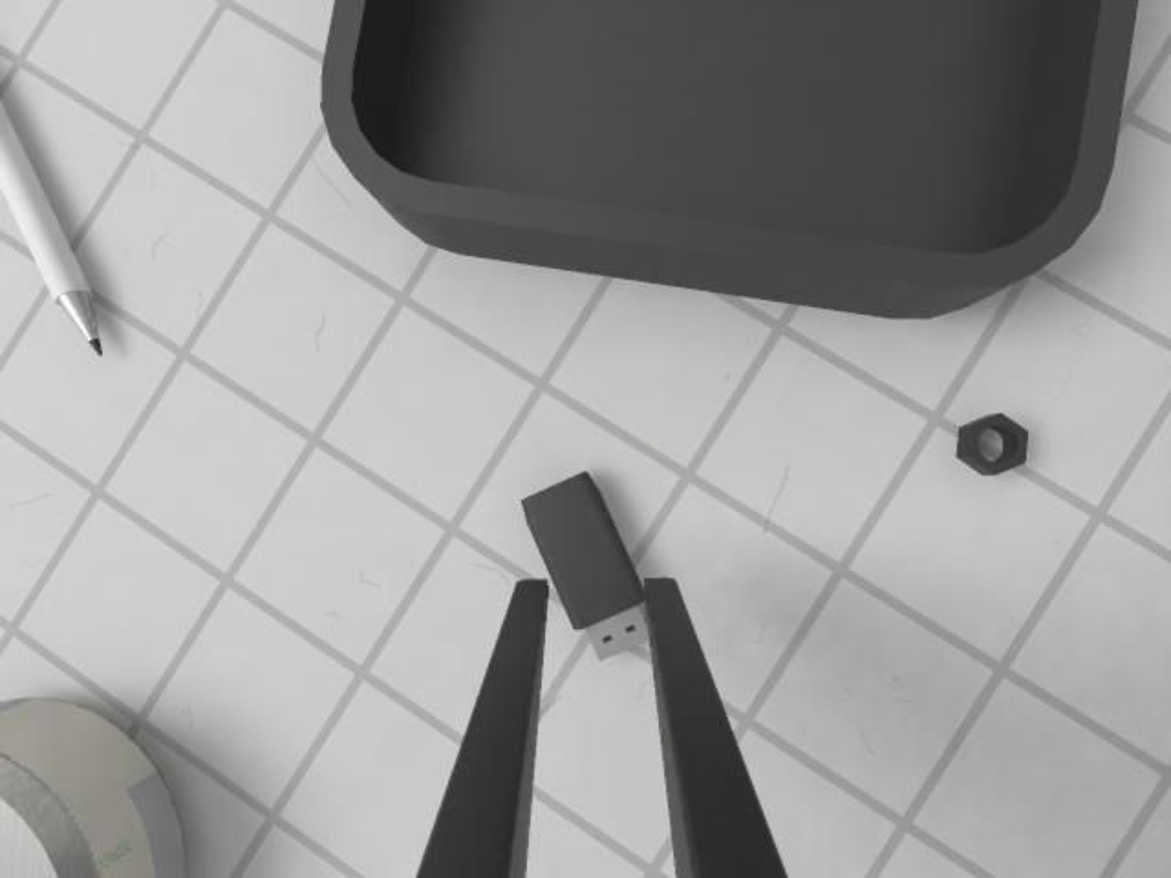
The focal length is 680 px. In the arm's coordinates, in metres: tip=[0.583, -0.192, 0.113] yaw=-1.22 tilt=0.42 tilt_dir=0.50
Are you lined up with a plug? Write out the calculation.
Plug: pixel (588, 564)
Where the gripper would land: (601, 570)
Gap right in the picture ≈ -0.003 m
Gap up in the picture ≈ 0.002 m
Picture right, in the arm's axes = (cos(yaw), sin(yaw)) = (cos(-1.22), sin(-1.22)) = (0.344, -0.939)
Picture up, in the arm's axes = (-sin(yaw), cos(yaw)) = (0.939, 0.344)
Move = gap right × picture right + gap up × picture up = -0.003 × (0.344, -0.939) + 0.002 × (0.939, 0.344) = (0.001, 0.004) m
New position = tip + move = (0.583, -0.192) + (0.001, 0.004) = (0.584, -0.188) m
Distance to move = √(0.001² + 0.004²) = 0.004 m
Lined up (within 0.02 m)? 0.004 < 0.02, so yes
